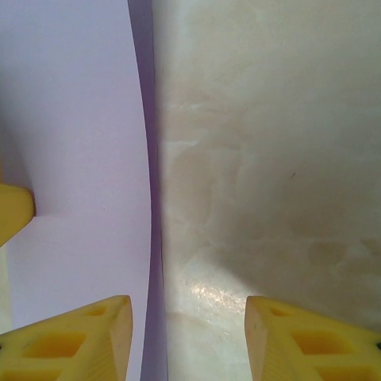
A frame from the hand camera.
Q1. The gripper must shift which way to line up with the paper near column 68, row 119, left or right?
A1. left

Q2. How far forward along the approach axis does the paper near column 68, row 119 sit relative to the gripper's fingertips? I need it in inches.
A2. 3.2

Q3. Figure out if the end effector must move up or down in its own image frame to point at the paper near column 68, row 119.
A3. up

